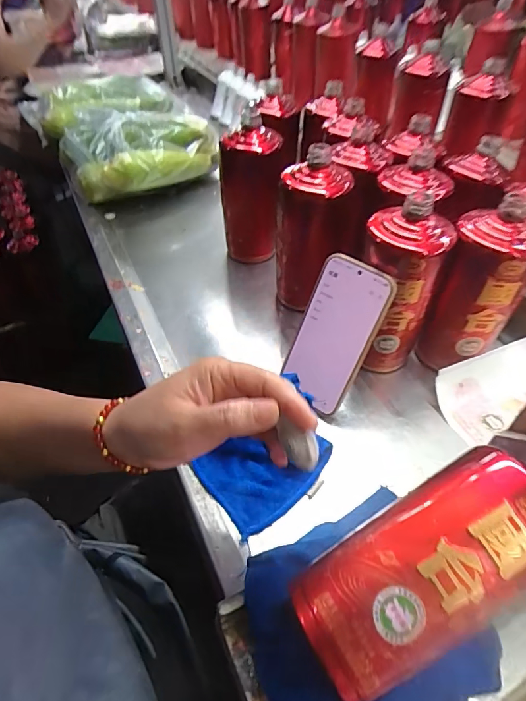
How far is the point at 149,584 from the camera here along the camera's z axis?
40.5cm

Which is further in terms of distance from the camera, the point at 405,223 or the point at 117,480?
the point at 117,480

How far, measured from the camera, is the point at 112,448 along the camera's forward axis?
29.6 centimetres

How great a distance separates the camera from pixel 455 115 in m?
0.642

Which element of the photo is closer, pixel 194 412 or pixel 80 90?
pixel 194 412

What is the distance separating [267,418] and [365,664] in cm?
14.4

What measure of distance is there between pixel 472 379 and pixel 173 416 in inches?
13.92

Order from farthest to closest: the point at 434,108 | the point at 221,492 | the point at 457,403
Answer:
the point at 434,108 > the point at 457,403 > the point at 221,492

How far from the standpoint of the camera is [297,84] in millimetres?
1195

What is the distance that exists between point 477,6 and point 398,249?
123.4 centimetres

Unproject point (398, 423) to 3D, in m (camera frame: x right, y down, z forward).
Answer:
(0.146, 0.079, 0.459)

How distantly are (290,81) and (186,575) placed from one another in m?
1.290

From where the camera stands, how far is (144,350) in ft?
1.680

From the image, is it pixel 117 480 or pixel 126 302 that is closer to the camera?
pixel 126 302

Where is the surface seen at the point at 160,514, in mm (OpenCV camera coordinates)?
(-143, 230, 594)

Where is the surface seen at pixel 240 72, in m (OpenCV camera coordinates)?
(-0.052, -0.636, 0.975)

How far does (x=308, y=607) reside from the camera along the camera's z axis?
252 mm

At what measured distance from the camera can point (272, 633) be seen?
0.291m

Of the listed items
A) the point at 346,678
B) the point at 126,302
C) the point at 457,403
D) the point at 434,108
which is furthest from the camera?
the point at 434,108

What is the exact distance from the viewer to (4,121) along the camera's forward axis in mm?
1174

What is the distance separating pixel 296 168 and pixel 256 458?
318mm

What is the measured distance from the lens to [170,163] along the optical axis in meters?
0.719

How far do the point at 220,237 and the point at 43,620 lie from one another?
622 mm
